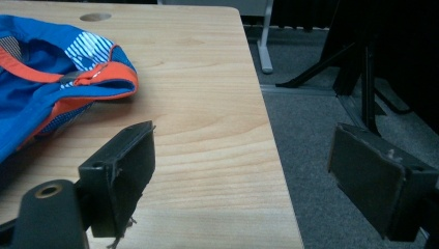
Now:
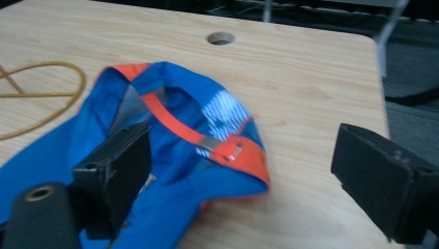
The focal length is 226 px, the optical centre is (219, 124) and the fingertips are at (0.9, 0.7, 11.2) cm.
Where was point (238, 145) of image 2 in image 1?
[104, 67]
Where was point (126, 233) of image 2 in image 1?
out of view
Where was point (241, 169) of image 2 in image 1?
[106, 78]
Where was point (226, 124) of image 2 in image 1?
[93, 59]
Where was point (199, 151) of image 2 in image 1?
[63, 86]
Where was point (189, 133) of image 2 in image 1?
[53, 76]
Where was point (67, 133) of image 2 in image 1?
out of view
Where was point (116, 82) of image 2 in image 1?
out of view
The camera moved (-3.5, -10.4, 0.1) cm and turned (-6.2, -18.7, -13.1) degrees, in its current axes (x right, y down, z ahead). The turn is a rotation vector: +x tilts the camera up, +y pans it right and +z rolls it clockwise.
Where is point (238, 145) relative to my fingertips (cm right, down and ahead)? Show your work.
Same point in image 1: (104, 67)
Lens distortion: small
Without the rotation = (104, 67) rotated by (6.2, 18.7, 13.1) degrees = (200, 31)
Shift in y = 31 - 145 = -114 px
Pixels from centre = 31 - 124 = -93 px
Depth = (focal length · move down - pixels from centre · move ahead) / shift = (226 · (-10.4) - (-93) · 0.1) / (-114) = (-2350.4 - (-9.3)) / (-114) = -2341.1 / (-114) = 20.5 cm
Right of the camera = (x - centre x) · depth / focal length = (238 - 219) · 20.5 / 226 = 1.7 cm
Down from the camera = (y - centre y) · depth / focal length = (145 - 124) · 20.5 / 226 = 1.9 cm
Offset = (right, down, depth) - fingertips = (1.7, 1.9, 20.5) - (0.9, 0.7, 11.2) = (0.8, 1.2, 9.3) cm
Would the fingertips close on that exact spot? no
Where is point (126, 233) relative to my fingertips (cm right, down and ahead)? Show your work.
Same point in image 1: out of view, so can't triangulate
Estimated depth ≈ 17.9 cm
Right of the camera ≈ -7.4 cm
Down from the camera ≈ 8.8 cm
Offset = (right, down, depth) - fingertips = (-7.4, 8.8, 17.9) - (0.9, 0.7, 11.2) = (-8.3, 8.1, 6.7) cm
Would the fingertips close on that exact spot? no
